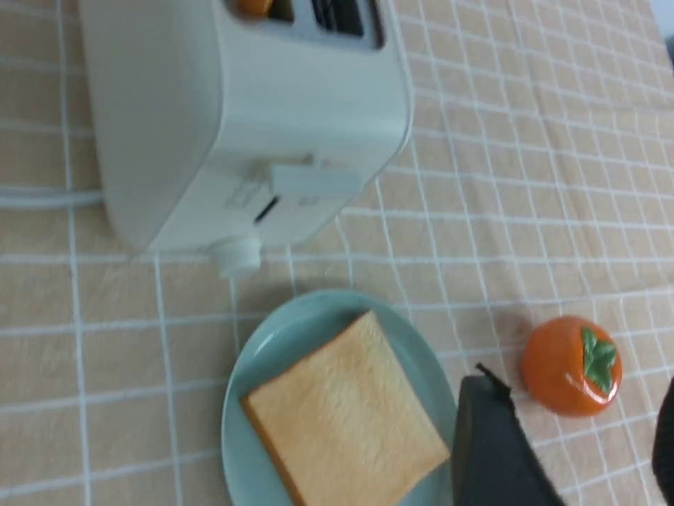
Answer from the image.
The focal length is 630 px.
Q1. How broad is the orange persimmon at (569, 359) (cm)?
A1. 8.4 cm

